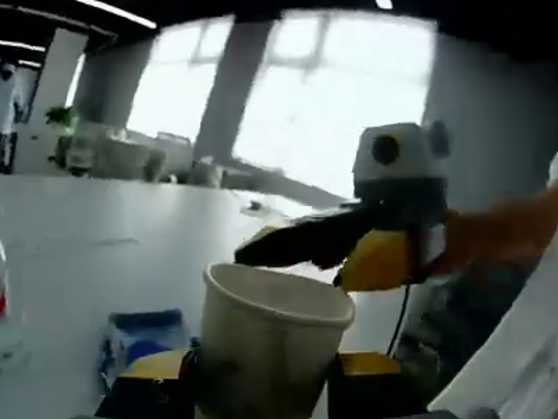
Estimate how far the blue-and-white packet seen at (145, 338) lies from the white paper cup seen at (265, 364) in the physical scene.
0.30 m
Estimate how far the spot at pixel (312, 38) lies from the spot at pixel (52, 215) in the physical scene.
2.93 m
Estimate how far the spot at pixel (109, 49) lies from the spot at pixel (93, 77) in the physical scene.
0.65 m
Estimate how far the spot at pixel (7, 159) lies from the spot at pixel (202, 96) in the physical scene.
2.36 m
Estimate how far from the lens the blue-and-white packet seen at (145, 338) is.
0.31 m
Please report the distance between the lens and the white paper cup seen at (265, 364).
0.08 m
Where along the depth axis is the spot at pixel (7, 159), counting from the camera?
1.94 m
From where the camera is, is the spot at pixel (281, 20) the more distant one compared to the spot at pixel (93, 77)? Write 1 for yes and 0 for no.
0
